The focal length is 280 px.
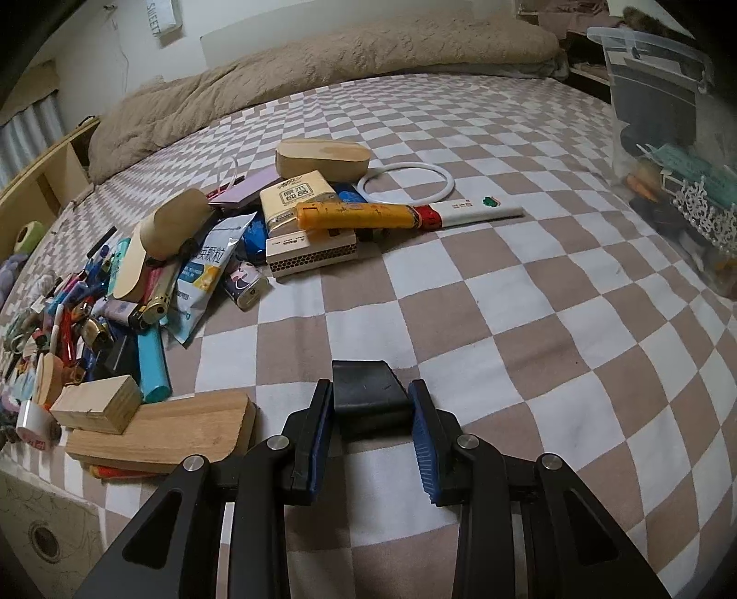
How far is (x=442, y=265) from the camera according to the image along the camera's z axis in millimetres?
158

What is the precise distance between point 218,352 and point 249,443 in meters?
0.06

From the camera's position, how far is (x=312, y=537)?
3.11 inches

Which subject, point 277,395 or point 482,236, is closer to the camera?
point 277,395

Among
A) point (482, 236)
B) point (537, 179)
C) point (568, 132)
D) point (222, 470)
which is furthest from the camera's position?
point (568, 132)

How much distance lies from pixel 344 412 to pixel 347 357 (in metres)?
0.04

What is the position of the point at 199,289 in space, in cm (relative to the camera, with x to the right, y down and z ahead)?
(-10.9, -1.7, 15.6)

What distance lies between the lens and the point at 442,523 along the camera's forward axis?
7.7cm

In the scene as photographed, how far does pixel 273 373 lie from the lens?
13.0cm

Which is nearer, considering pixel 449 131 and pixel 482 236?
pixel 482 236

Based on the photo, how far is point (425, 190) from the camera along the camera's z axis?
0.695 ft

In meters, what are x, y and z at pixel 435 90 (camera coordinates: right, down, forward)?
(0.147, -0.522, 0.488)

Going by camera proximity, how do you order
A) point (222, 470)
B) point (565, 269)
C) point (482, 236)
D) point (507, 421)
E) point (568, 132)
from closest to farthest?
point (222, 470) < point (507, 421) < point (565, 269) < point (482, 236) < point (568, 132)

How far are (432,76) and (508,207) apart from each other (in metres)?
0.80

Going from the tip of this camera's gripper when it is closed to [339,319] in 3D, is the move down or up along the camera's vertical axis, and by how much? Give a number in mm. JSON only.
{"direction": "up", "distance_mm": 35}

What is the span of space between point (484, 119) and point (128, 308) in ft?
1.60

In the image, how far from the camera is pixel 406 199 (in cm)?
20.7

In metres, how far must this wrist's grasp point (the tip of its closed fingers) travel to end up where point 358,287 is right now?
0.06

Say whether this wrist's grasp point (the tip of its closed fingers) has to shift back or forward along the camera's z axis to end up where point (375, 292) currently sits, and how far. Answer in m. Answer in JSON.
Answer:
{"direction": "forward", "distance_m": 0.024}

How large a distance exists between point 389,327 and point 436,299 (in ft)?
0.10

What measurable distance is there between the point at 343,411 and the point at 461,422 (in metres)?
0.05

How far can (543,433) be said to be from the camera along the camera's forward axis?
9.0 cm

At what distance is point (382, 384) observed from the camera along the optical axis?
0.350 ft

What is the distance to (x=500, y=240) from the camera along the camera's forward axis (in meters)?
0.17

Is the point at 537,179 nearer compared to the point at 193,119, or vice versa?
the point at 537,179

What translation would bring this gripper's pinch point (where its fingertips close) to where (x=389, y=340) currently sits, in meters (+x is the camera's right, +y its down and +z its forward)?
(0.008, -0.025, 0.004)

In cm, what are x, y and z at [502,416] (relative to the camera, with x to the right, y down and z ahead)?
(5.2, 3.9, 9.9)
